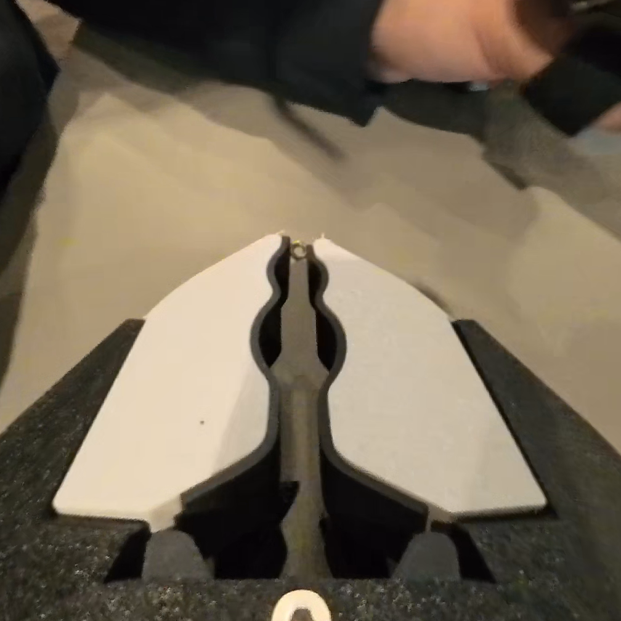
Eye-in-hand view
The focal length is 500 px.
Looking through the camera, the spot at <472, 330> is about 0.093 m away.
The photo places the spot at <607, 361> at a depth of 0.188 m.
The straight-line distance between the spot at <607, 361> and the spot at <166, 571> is 0.182 m.
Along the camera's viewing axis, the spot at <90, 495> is 0.065 m out.
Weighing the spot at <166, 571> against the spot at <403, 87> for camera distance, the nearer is the spot at <166, 571>.
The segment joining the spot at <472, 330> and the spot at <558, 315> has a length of 0.119 m.
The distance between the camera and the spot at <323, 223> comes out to 0.197 m.
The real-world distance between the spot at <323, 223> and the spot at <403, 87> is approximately 0.081 m.
